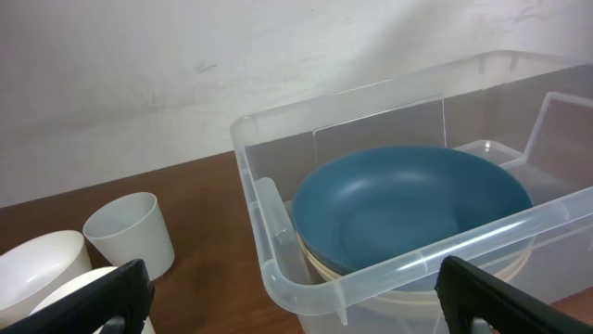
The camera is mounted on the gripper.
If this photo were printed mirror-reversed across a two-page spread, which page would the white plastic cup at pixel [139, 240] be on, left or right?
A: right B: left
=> A
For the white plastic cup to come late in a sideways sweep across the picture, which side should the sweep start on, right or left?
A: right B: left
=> A
